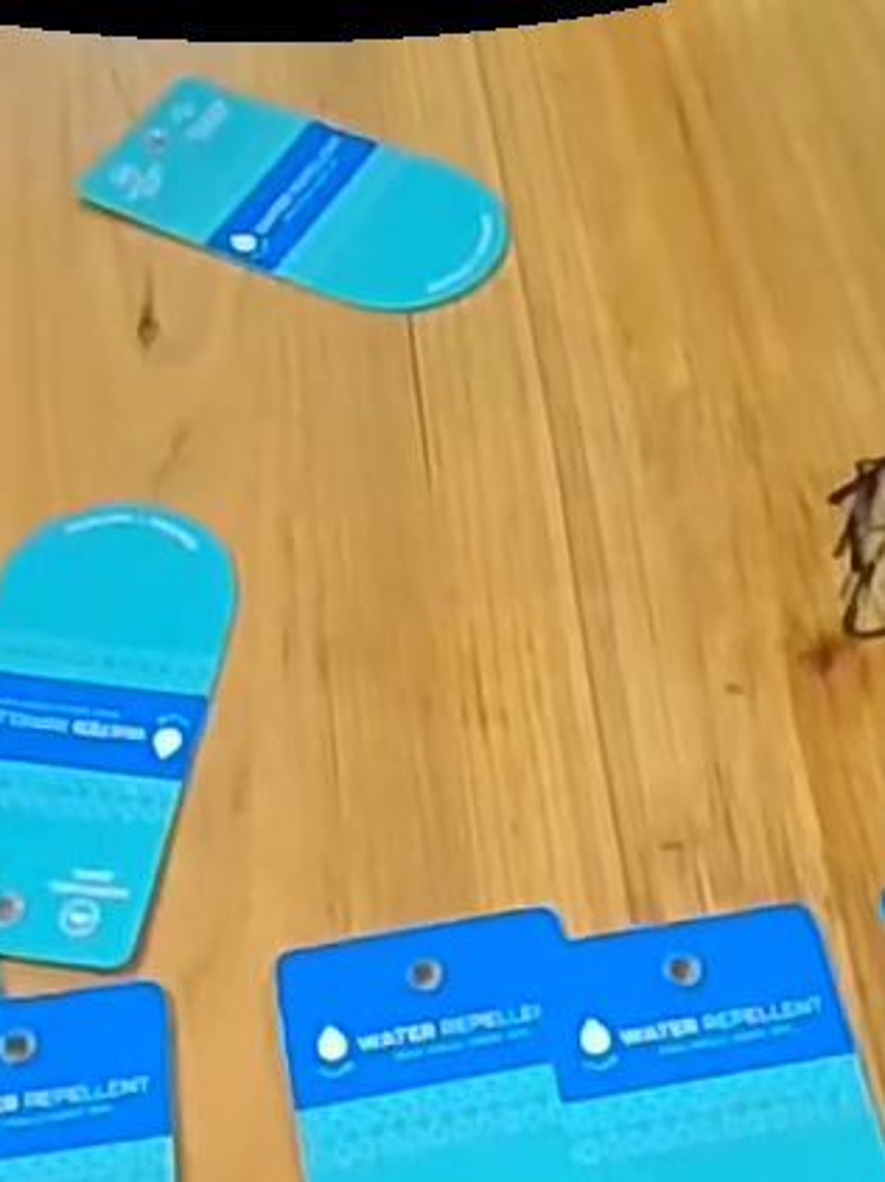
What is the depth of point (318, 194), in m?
0.37
